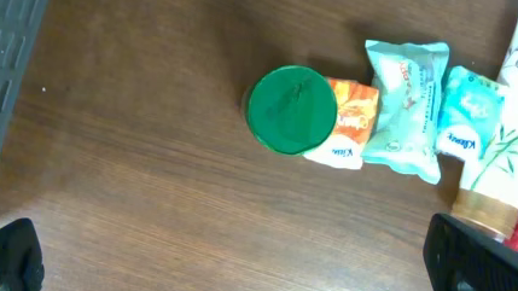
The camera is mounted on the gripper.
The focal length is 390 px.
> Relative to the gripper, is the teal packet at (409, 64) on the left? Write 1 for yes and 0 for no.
0
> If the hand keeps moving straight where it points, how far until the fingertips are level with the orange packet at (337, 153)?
0.217 m
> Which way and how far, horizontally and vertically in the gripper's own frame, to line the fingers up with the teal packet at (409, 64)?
right 0.150 m and down 0.049 m
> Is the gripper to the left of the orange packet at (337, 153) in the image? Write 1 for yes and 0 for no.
1
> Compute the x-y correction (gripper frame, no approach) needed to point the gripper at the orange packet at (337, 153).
right 0.089 m and down 0.121 m
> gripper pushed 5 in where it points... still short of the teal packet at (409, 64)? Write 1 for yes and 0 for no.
1
